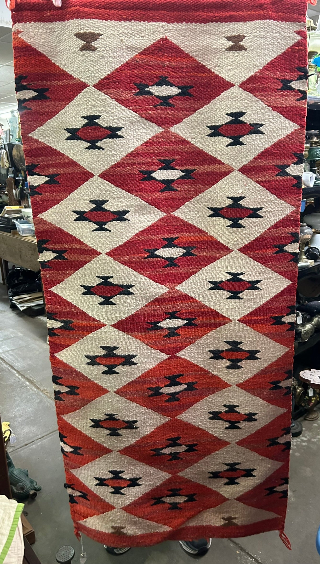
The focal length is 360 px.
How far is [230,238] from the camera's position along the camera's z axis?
1.03 meters

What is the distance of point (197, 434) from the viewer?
116cm

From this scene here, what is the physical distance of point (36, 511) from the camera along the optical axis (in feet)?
5.08

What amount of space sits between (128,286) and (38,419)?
1502 mm

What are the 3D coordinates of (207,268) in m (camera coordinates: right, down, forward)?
(0.14, -0.04, 1.04)

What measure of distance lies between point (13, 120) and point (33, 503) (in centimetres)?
384

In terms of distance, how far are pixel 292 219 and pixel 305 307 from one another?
1.15m

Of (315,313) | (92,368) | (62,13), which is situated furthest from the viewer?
(315,313)

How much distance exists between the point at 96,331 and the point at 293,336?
61 cm

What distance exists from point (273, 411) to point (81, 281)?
0.74 m

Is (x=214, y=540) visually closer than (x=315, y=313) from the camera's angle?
Yes

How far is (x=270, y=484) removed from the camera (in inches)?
48.1

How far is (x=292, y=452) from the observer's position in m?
1.84

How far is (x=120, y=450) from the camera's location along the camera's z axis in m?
1.15

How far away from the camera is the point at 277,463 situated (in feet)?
3.97

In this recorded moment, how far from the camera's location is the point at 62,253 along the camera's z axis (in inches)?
40.0

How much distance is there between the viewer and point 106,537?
3.94ft

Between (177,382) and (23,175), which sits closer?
(177,382)

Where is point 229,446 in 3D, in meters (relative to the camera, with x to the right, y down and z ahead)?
(0.23, 0.54, 1.18)

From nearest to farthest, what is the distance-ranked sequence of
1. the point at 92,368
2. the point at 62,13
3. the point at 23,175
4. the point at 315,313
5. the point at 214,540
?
1. the point at 62,13
2. the point at 92,368
3. the point at 214,540
4. the point at 315,313
5. the point at 23,175

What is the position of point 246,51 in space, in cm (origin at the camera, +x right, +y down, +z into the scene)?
(22, -59, 92)

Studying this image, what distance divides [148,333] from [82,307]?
0.68 feet

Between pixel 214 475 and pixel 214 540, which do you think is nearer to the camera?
pixel 214 475
